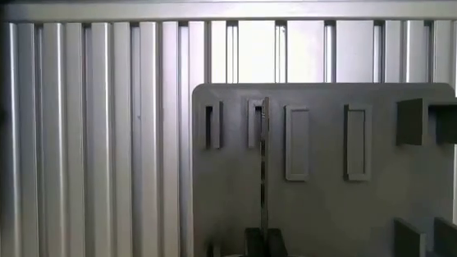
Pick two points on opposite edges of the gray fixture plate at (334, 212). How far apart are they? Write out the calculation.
Actual span ≈ 20.6 cm
Opposite edges: (194, 190), (452, 190)
Span in the image = 452 - 194 = 258 px
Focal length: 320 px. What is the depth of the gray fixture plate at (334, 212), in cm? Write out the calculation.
Distance from the camera = focal length × actual span / span in the image = 320 × 20.6 / 258 = 25.6 cm
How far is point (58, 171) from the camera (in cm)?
26.6
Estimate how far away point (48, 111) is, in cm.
26.5
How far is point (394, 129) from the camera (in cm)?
25.2
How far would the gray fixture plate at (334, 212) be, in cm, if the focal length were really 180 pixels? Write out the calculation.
Distance from the camera = focal length × actual span / span in the image = 180 × 20.6 / 258 = 14.4 cm
